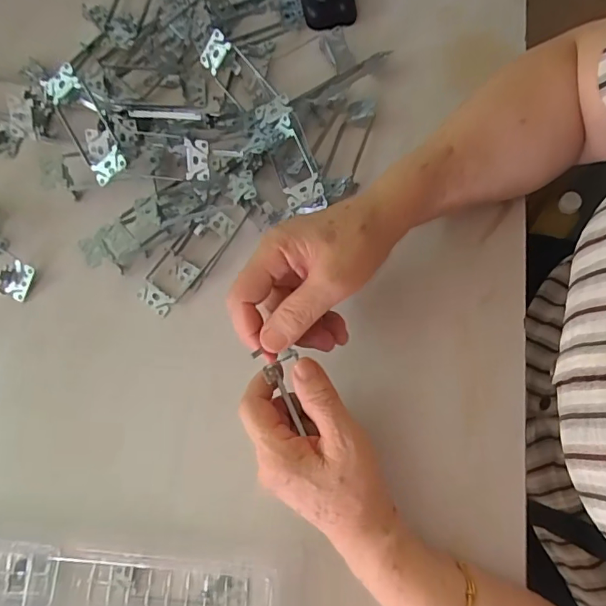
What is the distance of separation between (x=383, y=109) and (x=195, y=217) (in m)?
0.197

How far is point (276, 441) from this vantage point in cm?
30.4

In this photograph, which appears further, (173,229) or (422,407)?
(173,229)

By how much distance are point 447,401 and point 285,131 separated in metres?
0.276

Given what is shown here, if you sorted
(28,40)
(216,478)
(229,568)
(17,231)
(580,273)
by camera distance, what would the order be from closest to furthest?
(580,273) < (229,568) < (216,478) < (17,231) < (28,40)

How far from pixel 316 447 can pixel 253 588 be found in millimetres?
130

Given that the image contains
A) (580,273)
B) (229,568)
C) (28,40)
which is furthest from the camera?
(28,40)

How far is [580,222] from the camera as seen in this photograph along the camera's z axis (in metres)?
0.952

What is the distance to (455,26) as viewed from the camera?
1.569ft

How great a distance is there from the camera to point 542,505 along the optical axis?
1.308 ft

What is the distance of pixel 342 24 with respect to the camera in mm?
493

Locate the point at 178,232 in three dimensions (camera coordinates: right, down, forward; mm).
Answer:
(-105, -58, 449)

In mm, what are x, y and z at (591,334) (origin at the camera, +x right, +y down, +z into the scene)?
(180, 20, 267)

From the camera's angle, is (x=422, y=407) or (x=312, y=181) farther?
(x=312, y=181)

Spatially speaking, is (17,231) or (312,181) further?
(17,231)

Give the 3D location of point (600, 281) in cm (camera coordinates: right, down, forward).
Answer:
(18.7, -1.3, 27.1)

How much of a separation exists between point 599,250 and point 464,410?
0.506ft

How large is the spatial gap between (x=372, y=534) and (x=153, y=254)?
306 mm

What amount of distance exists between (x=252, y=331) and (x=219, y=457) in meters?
0.137

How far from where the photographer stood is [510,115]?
1.174 feet

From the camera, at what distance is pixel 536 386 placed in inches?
16.11

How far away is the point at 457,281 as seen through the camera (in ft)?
1.282

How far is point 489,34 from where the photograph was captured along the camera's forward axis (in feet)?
1.561
